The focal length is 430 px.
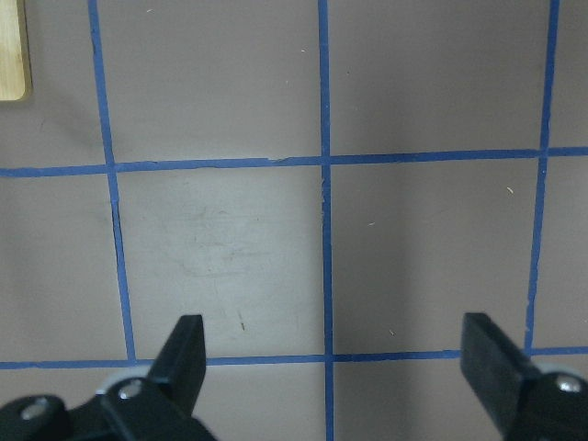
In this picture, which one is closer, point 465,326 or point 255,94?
point 465,326

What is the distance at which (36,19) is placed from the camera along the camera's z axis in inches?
17.50

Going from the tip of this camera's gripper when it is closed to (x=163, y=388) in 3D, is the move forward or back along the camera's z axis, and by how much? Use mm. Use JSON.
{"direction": "back", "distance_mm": 51}

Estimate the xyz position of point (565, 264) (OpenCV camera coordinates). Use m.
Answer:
(0.303, 0.052, 0.493)

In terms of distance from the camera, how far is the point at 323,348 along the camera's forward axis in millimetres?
513

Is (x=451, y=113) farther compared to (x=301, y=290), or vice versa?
(x=301, y=290)

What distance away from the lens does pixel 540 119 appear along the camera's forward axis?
1.517 ft

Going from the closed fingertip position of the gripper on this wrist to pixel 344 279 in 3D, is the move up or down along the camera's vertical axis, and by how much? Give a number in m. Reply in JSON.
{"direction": "down", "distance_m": 0.032}

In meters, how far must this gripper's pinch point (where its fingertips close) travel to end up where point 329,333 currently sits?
0.365

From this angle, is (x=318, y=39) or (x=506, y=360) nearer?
(x=506, y=360)

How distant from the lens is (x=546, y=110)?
1.512 ft

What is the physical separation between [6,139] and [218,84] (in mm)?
240

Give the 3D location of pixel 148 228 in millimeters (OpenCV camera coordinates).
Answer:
(-173, 11, 486)

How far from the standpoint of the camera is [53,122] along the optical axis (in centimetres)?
46.4

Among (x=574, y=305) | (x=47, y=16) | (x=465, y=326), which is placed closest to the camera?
(x=465, y=326)

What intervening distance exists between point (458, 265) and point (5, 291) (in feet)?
1.730

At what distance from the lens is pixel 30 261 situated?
494 mm

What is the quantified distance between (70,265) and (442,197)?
431mm

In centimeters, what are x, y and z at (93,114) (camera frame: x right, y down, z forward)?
(-22.5, -11.3, 46.3)

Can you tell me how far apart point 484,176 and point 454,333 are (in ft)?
0.615

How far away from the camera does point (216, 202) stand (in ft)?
1.577

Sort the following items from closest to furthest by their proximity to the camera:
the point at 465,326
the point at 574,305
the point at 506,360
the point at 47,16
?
the point at 506,360 → the point at 465,326 → the point at 47,16 → the point at 574,305

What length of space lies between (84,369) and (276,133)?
1.203ft

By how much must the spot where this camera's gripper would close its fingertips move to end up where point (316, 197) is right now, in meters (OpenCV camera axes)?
(0.005, -0.062, 0.320)

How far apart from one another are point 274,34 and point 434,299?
1.130 ft

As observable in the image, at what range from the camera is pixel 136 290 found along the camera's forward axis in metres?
0.500

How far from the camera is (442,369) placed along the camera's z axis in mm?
518
